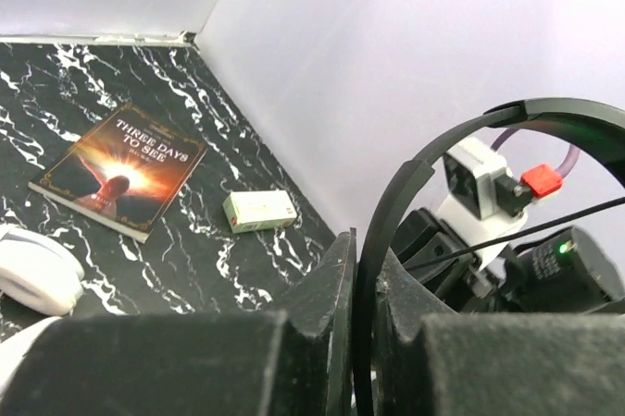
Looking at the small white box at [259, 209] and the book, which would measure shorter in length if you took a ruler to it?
the small white box
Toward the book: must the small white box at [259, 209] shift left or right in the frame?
left
